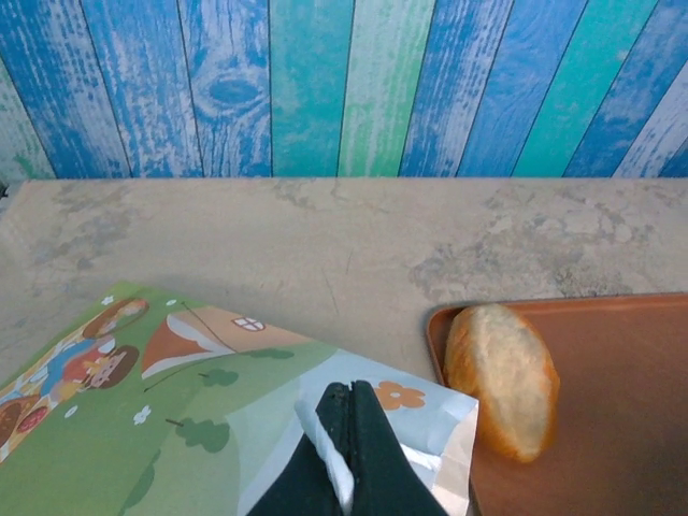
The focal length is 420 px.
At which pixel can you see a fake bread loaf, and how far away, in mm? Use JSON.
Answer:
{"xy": [503, 376], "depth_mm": 343}

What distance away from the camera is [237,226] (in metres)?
0.511

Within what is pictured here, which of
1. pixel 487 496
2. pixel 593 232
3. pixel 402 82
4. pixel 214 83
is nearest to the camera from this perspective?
pixel 487 496

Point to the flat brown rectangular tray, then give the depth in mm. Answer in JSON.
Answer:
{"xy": [613, 409], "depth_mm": 393}

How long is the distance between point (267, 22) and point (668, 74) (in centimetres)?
55.8

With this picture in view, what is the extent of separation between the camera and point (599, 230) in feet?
1.901

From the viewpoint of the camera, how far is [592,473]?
0.350 m

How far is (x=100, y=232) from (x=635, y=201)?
749 millimetres

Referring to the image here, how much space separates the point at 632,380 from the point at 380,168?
407 millimetres

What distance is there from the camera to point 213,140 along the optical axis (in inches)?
21.84

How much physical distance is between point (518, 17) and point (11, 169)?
0.666 meters

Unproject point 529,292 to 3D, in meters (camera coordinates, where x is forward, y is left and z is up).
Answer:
(0.487, -0.214, -0.040)

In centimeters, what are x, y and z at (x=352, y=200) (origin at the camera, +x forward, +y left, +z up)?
(56.8, -0.8, 7.8)

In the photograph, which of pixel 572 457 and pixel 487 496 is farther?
pixel 572 457

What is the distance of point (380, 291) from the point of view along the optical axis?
46.5cm

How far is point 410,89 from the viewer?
0.548m

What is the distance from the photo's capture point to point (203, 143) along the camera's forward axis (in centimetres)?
55.5

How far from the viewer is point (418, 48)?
0.513m

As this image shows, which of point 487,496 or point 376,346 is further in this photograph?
point 376,346
